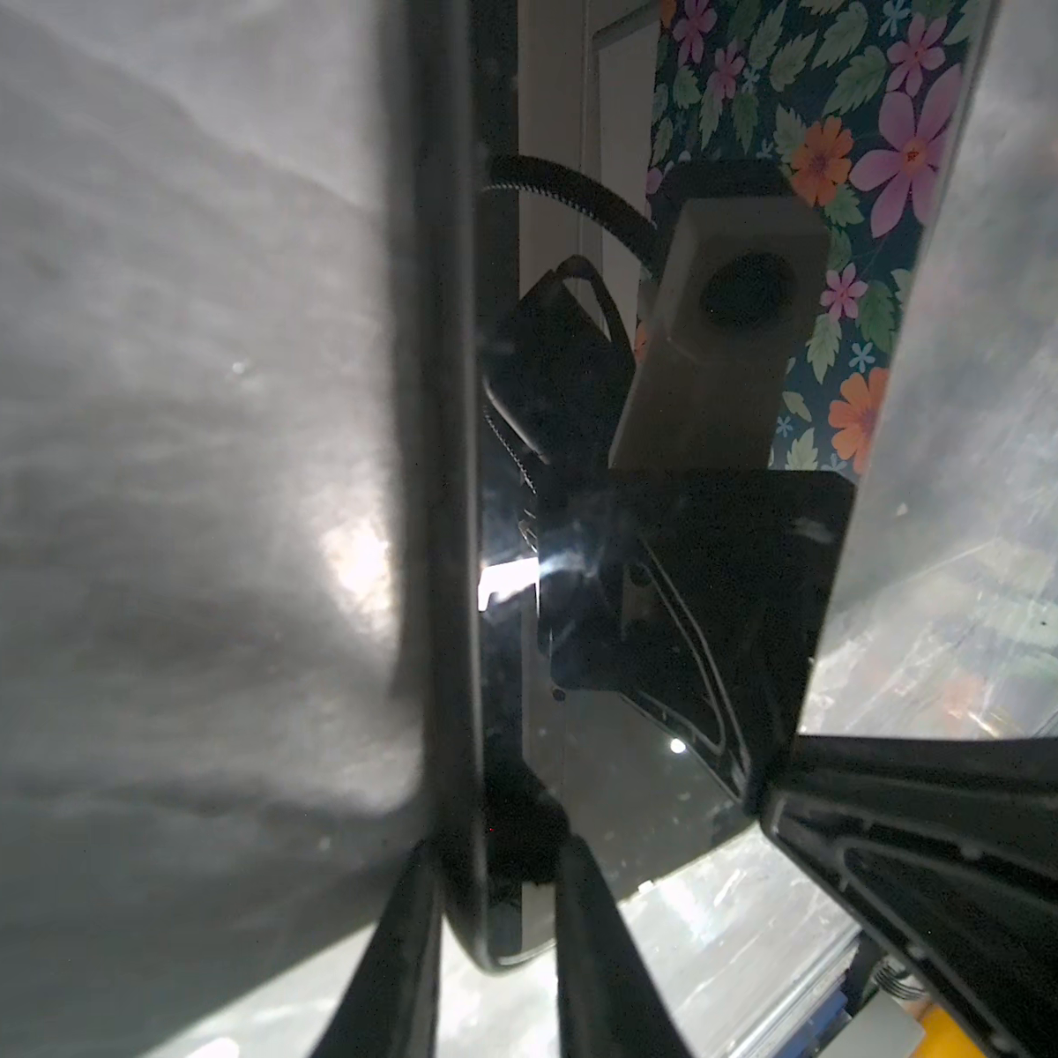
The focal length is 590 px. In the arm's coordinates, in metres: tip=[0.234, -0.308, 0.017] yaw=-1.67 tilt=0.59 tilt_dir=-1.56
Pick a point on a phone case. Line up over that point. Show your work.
Phone case: at (437, 457)
Spot straight below the gripper: (499, 876)
Error right in the image: about -0.006 m
Error up in the image: about 0.065 m
Image right, in the arm's axes = (cos(yaw), sin(yaw)) = (cos(-1.67), sin(-1.67)) = (-0.099, -0.995)
Image up, in the arm's axes = (-sin(yaw), cos(yaw)) = (0.995, -0.099)
Move = error right * image right + error up * image up = -0.006 * (-0.099, -0.995) + 0.065 * (0.995, -0.099) = (0.065, 0.000) m
Target = tip + move = (0.234, -0.308) + (0.065, 0.000) = (0.299, -0.308) m
Distance to move = sqrt(0.065^2 + 0.000^2) = 0.065 m
Already lined up (within 0.02 m)? 0.065 >= 0.02, so no
